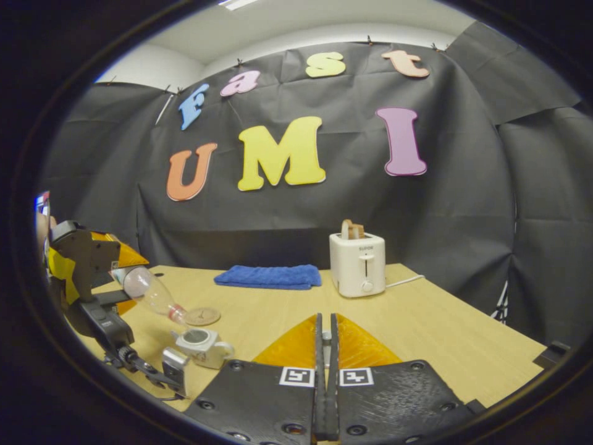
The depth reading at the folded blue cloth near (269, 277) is 0.66m.
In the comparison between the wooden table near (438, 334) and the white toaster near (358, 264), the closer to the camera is the wooden table.
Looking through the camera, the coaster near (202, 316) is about 0.38m away.
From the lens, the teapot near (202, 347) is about 0.19m away.
